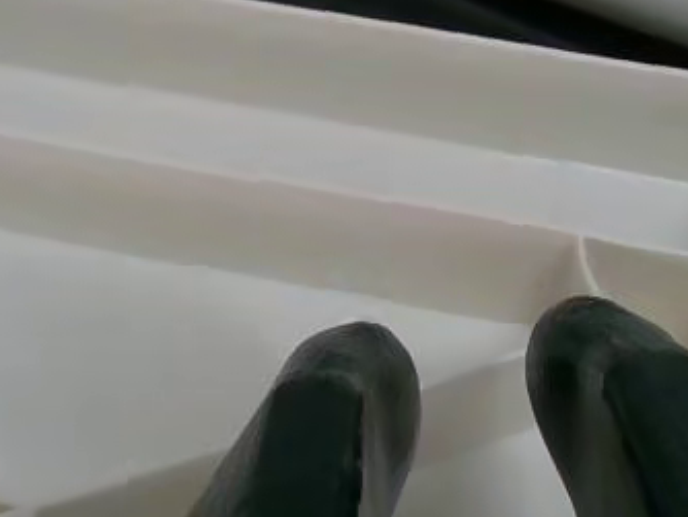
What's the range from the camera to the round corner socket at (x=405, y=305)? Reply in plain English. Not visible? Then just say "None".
None
What's the distance from my viewpoint to point (x=312, y=314)? Reply in plain English.
Estimated at 14.9 centimetres.
Point (x=478, y=297) vs point (x=322, y=15): is the first one farther from the camera?
No.
Is the ribbed underside at (x=42, y=330) less than 7 centimetres out from the lens? Not visible? Then just say "None".
No.
